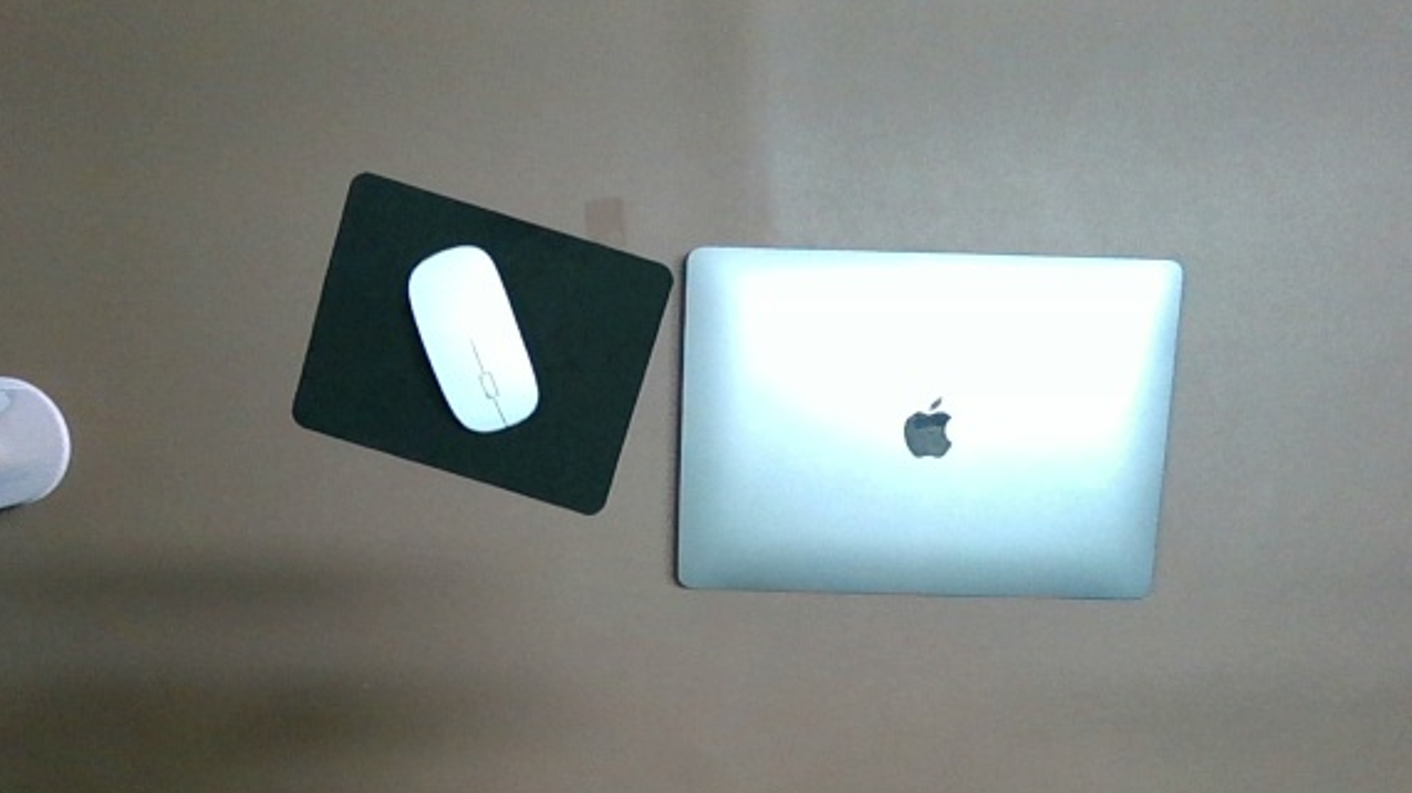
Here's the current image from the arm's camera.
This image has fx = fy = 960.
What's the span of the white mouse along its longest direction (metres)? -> 0.111
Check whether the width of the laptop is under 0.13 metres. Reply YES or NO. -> NO
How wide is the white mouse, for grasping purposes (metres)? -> 0.057
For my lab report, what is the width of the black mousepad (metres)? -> 0.205
